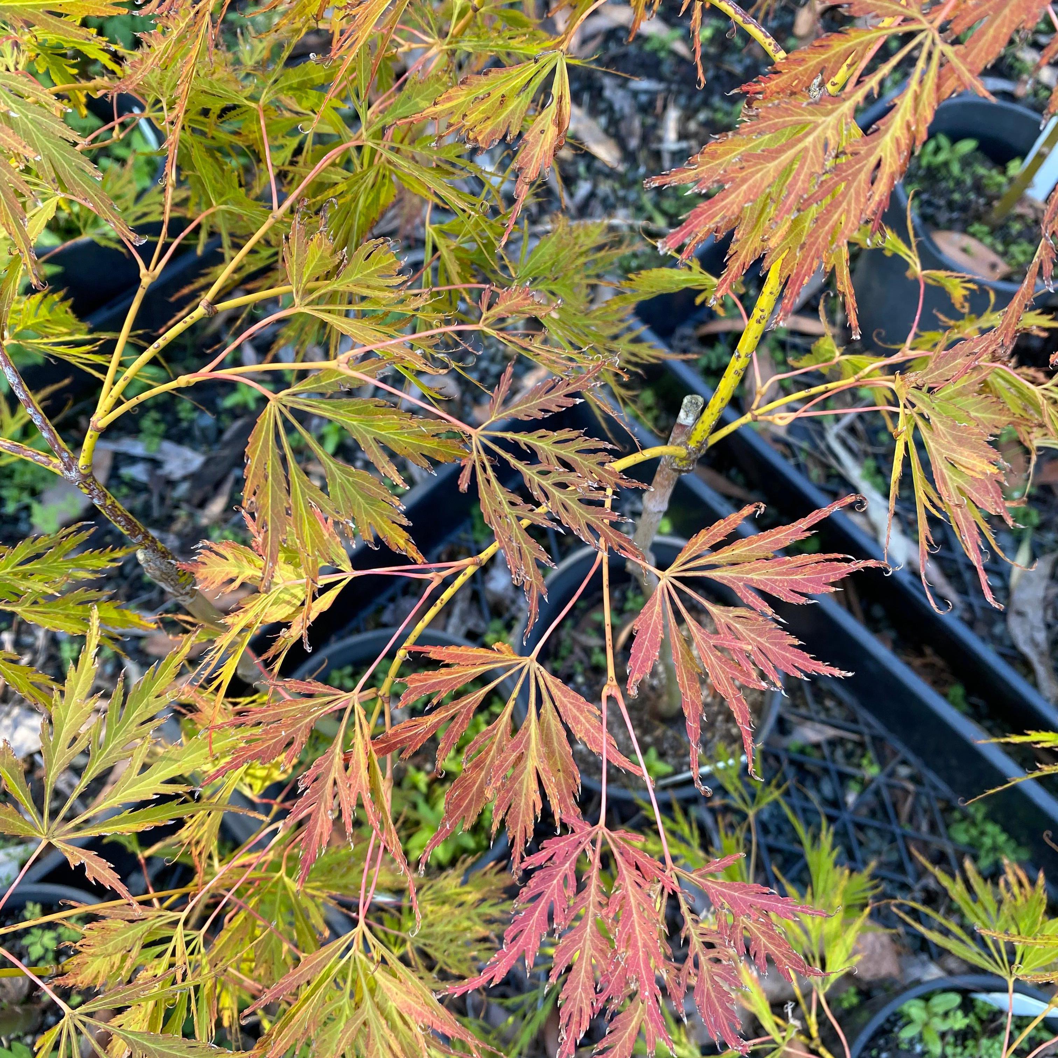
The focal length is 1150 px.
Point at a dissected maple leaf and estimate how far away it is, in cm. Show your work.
Position in the image: (735, 628)
Endpoints: (634, 693), (847, 496)
Size in pixels = √((847 − 634)² + (693 − 496)²) = 290 px
Real size ≈ 9.0 cm
Depth = focal length × real size / size in pixels = 1150 × 9.0 / 290 = 35.7 cm
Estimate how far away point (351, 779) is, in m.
0.35
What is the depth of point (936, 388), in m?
0.35
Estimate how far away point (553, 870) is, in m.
0.35
